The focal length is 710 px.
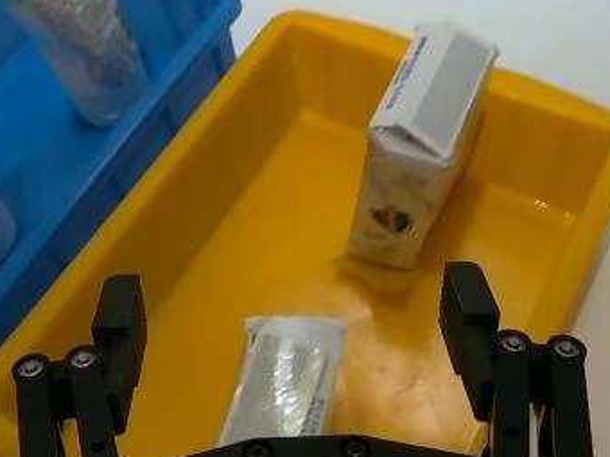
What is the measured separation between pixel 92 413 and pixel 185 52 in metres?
0.239

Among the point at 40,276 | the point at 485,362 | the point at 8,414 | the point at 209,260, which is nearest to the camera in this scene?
the point at 485,362

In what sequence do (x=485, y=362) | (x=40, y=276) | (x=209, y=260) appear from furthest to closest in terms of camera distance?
(x=209, y=260)
(x=40, y=276)
(x=485, y=362)

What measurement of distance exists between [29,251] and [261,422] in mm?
138

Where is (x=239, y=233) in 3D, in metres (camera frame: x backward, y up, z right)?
(-0.369, -0.003, -0.034)

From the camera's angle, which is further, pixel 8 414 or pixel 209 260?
pixel 209 260

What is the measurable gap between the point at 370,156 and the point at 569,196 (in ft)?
0.404

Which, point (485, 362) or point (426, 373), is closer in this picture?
point (485, 362)

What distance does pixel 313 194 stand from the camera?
378 millimetres

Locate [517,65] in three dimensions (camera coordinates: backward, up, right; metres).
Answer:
(-0.416, 0.096, 0.125)

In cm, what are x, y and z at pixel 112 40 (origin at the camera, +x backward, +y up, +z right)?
(-36.5, 10.0, -10.3)

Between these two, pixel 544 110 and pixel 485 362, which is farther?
pixel 544 110

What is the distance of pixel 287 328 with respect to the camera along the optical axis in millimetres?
232

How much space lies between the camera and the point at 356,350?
1.094ft

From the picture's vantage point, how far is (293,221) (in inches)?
14.58

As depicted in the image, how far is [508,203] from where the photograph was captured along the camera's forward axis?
1.189 ft

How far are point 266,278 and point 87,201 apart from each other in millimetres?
96

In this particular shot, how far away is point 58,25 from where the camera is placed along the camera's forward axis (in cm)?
33.6

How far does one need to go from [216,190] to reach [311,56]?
8.5 cm

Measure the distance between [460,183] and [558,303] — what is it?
0.120 m

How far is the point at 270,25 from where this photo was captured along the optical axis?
350 mm

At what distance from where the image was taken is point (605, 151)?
0.999ft

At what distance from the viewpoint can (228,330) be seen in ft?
1.129
